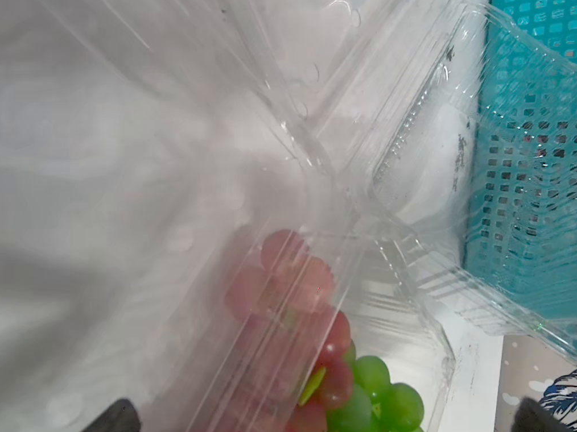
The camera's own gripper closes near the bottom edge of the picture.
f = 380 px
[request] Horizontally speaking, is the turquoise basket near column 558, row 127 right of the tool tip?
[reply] yes
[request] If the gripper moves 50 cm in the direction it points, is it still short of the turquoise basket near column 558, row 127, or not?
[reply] no
